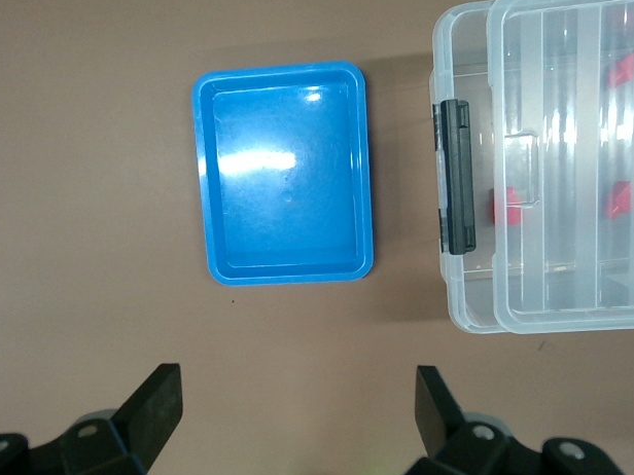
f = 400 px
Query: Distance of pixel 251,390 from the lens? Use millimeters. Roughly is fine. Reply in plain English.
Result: I'd say 697mm.
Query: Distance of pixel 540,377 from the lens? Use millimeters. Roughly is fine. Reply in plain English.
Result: I'd say 660mm.
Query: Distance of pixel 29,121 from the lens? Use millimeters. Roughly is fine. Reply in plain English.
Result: I'd say 660mm.
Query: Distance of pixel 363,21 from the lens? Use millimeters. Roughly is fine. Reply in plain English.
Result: I'd say 605mm.
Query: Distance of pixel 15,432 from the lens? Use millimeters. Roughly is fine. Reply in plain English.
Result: I'd say 738mm.
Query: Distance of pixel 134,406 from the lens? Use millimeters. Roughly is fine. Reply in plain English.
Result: I'd say 120mm.
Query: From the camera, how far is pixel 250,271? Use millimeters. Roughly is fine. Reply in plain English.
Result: It's about 660mm away.
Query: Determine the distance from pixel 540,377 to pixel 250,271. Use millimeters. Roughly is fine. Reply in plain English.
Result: Somewhere around 519mm.
